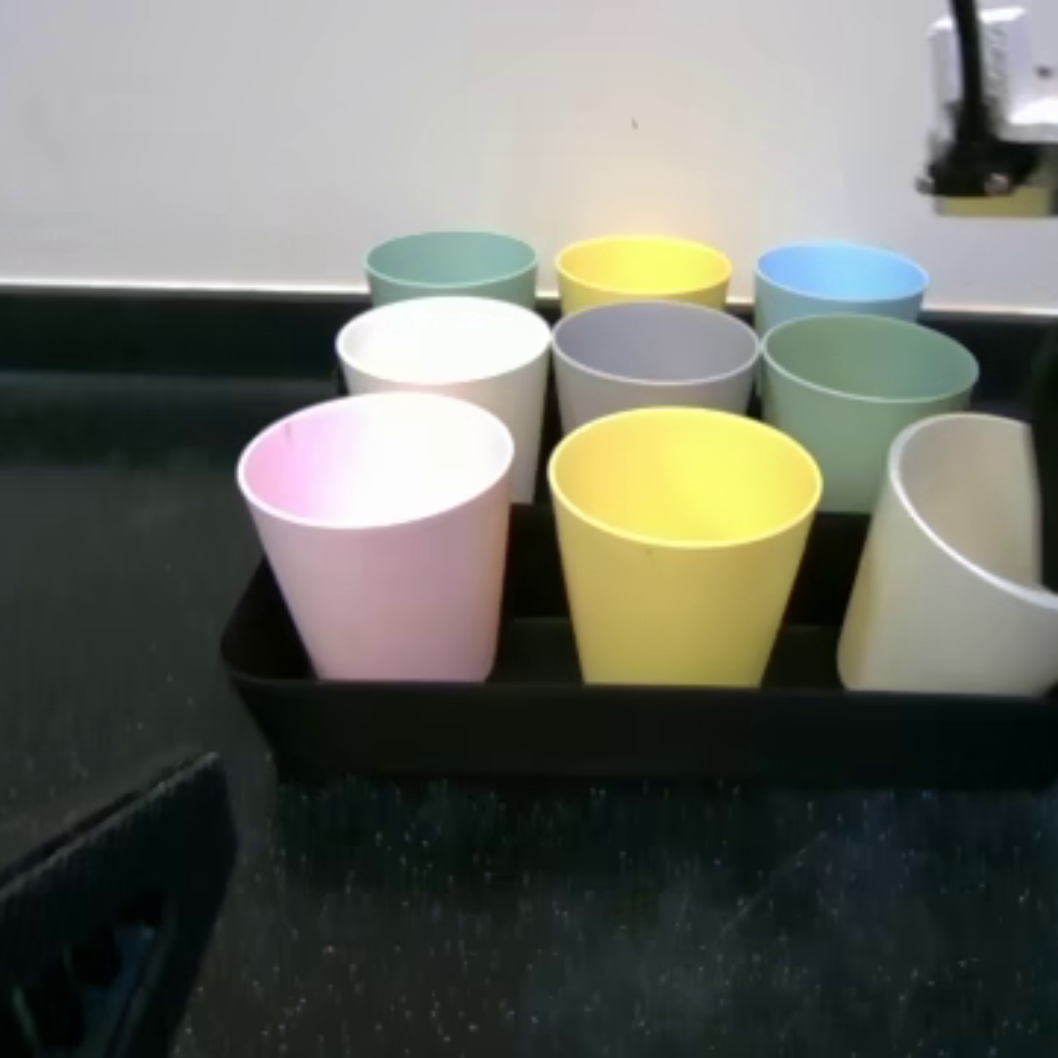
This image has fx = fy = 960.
Input: If a laser pointer held at the yellow cup at (686, 483) put its dot on the pink cup at (377, 471), in which direction across the image was it shining, left or right?
Output: left
Input: If a scanner bar swept this photo starting at its right side, which would it pass over sooner, the yellow cup at (686, 483) or the white cup at (456, 348)?
Output: the yellow cup
Input: Which side, left or right, should the arm veer to deliberately nudge the black tray at (803, 730)?
Output: right
